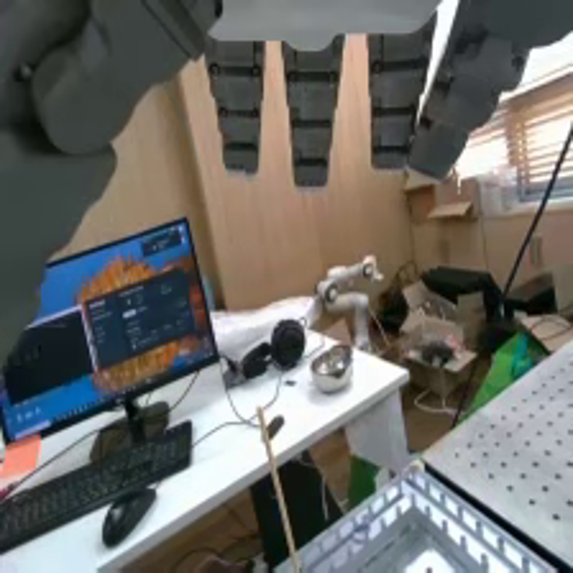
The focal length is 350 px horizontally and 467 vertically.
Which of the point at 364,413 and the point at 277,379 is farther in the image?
the point at 277,379

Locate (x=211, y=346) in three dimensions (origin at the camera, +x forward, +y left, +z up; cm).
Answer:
(100.2, 22.6, -13.2)

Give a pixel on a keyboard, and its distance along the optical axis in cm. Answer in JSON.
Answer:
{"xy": [95, 482], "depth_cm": 78.4}

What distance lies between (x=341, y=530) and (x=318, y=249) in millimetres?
2546

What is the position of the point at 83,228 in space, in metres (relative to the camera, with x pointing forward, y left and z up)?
(2.434, 1.448, 0.296)

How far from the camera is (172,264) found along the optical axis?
98.7 centimetres

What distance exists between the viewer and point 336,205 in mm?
3068

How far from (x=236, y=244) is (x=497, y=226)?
1.993 m

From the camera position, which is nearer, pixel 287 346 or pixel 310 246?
pixel 287 346

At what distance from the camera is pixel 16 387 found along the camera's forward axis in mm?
884

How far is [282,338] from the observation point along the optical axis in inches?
41.72

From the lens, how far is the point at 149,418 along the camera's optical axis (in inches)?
39.01

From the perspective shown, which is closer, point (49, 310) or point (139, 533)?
point (139, 533)

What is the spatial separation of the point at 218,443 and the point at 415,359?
1640 millimetres

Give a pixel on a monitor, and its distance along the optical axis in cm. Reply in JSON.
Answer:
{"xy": [126, 321], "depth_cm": 95.2}

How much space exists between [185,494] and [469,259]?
2.864 meters

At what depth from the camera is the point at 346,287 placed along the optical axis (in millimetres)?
3060

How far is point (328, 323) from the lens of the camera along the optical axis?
302.5cm

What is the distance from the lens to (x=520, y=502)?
397mm
